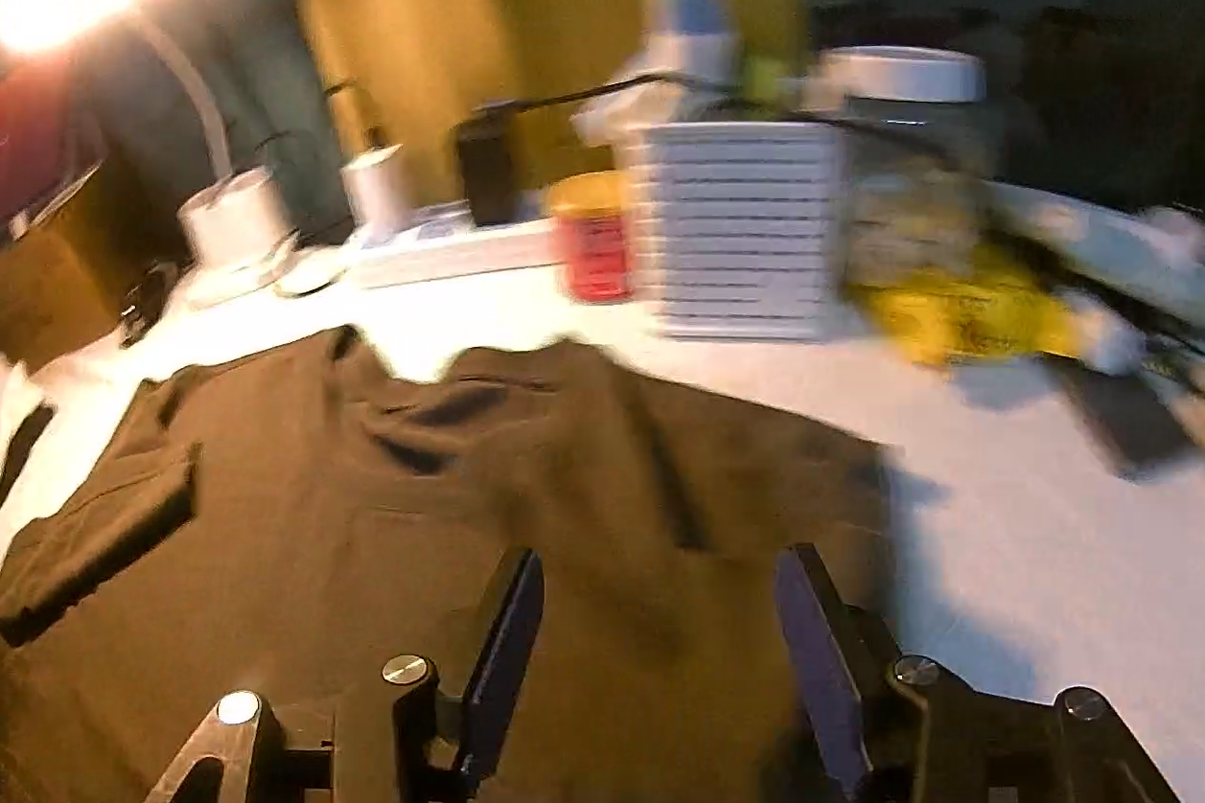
- To centre the phone in a zoomed-in view, which direction should the view window pan, left or right?
= right
- If this image were displayed normally, would the phone show up on the left or right half?
= right
